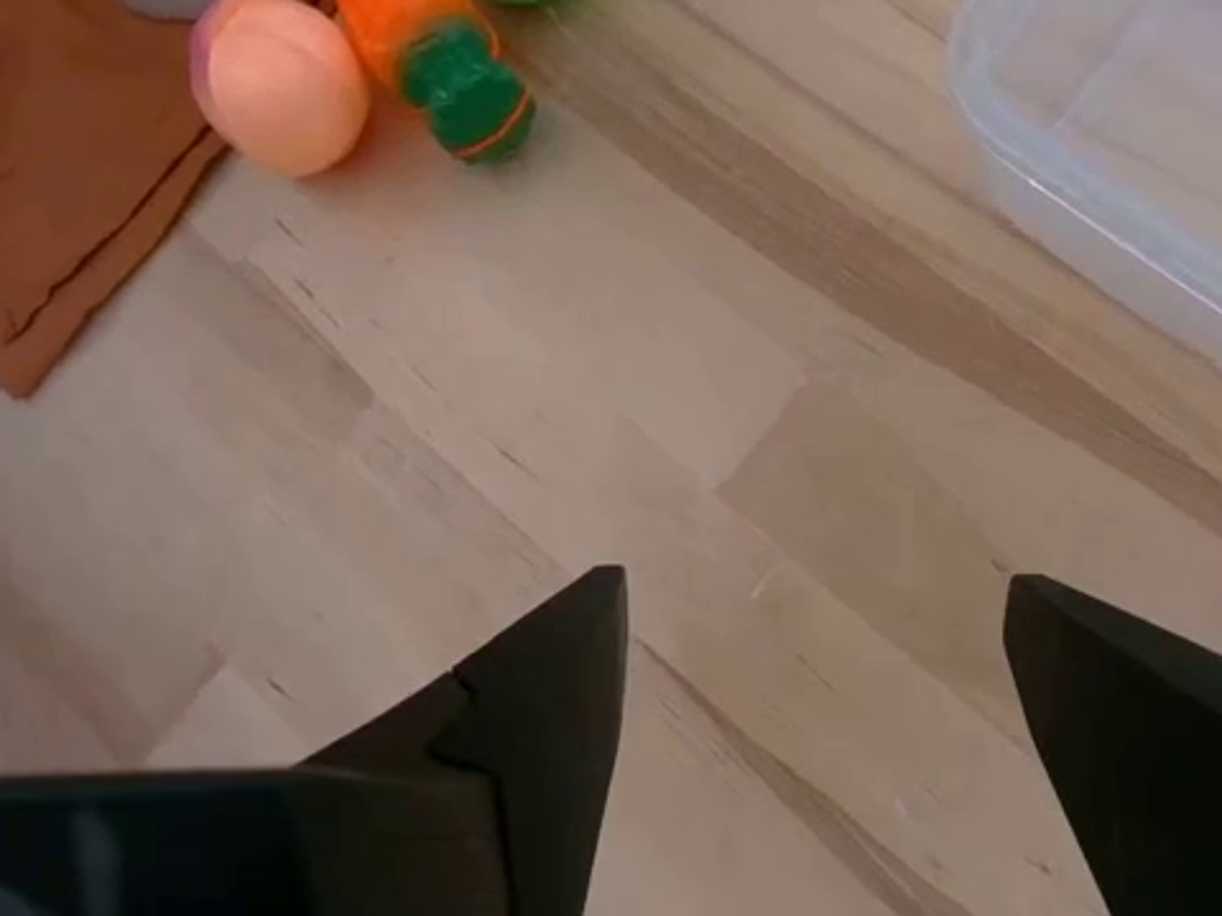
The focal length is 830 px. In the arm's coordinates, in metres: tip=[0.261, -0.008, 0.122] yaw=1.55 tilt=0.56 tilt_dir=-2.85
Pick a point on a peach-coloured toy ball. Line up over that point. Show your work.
Peach-coloured toy ball: at (276, 88)
Going straight down, the gripper lands at: (852, 607)
Offset right in the picture ≈ -0.163 m
Offset up in the picture ≈ 0.150 m
Picture right, in the arm's axes = (cos(yaw), sin(yaw)) = (cos(1.55), sin(1.55)) = (0.021, 1.000)
Picture up, in the arm's axes = (-sin(yaw), cos(yaw)) = (-1.000, 0.021)
Move = offset right × picture right + offset up × picture up = -0.163 × (0.021, 1.000) + 0.150 × (-1.000, 0.021) = (-0.153, -0.160) m
New position = tip + move = (0.261, -0.008) + (-0.153, -0.160) = (0.108, -0.168) m
Length of the move = √((-0.153)² + (-0.160)²) = 0.221 m
Lined up before the move (within 0.02 m)? 0.221 ≥ 0.02, so no
